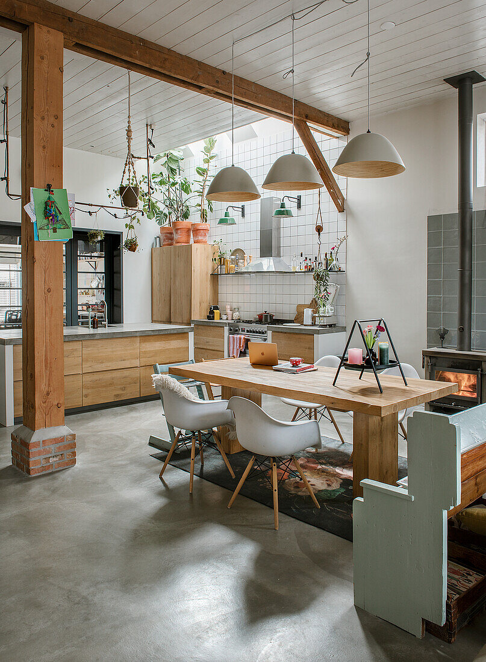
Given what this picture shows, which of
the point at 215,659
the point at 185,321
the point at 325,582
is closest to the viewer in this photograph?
the point at 215,659

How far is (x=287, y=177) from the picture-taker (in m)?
3.35

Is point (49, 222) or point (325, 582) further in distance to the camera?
point (49, 222)

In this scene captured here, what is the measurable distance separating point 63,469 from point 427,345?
12.4 feet

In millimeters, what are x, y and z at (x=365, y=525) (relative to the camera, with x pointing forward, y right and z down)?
(2131, 521, 830)

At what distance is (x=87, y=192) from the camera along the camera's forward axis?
24.0 ft

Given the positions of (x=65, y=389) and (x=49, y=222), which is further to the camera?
(x=65, y=389)

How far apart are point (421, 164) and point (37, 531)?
4982mm

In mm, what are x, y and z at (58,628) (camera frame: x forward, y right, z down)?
(2033, -749, 1210)

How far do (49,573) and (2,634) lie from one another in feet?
1.45

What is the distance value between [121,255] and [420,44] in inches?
201

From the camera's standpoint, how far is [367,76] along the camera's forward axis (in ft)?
15.5

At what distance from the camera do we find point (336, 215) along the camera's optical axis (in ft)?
20.8

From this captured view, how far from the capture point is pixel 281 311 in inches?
279

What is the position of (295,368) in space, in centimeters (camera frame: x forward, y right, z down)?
(390, 41, 29)

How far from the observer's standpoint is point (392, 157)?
2.87 metres

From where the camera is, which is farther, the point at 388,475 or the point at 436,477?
the point at 388,475

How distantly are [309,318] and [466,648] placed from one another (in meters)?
4.60

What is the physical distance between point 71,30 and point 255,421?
10.2ft

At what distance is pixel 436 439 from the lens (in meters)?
1.88

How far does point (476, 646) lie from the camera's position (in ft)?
6.34

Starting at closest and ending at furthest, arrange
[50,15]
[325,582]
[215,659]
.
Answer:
[215,659] → [325,582] → [50,15]

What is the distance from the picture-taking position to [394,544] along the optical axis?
6.67 feet
